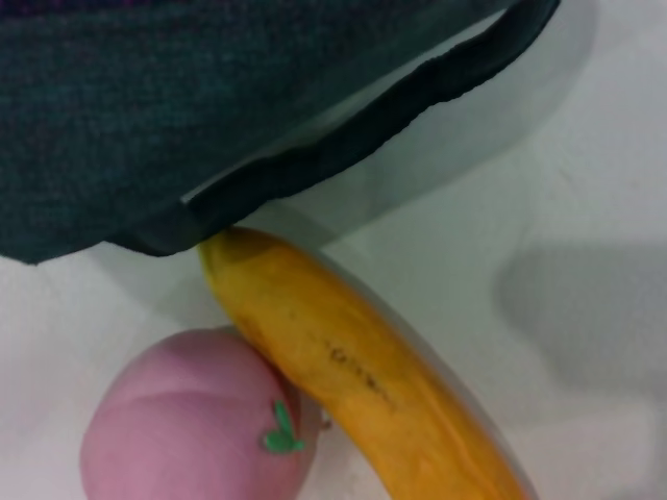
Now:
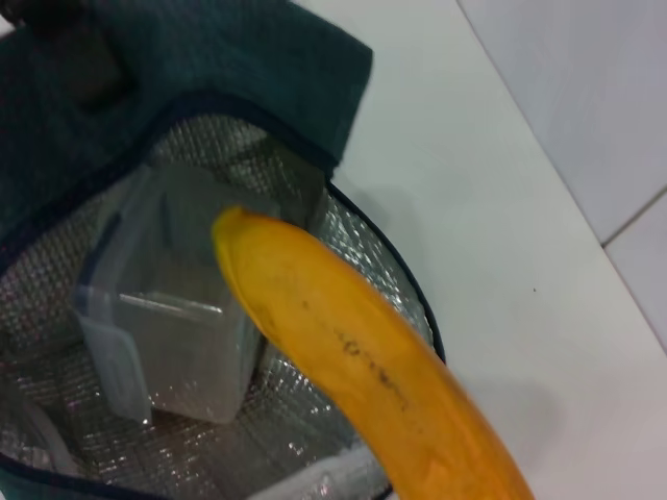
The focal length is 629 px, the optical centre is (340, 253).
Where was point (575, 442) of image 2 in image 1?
out of view
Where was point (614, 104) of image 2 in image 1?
out of view
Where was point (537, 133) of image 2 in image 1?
out of view
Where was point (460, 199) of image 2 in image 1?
out of view
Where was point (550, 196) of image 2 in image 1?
out of view
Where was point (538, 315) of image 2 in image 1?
out of view
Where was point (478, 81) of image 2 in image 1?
out of view
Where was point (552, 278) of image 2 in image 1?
out of view
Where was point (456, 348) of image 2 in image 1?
out of view
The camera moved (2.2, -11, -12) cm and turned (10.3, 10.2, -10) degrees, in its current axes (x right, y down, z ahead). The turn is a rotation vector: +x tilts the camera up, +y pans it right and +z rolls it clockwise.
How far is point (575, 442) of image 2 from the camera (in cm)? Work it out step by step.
Match in image 1: out of view, so can't triangulate
Depth ≈ 39.5 cm
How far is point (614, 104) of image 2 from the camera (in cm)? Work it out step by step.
Match in image 1: out of view, so can't triangulate
Depth ≈ 38.4 cm
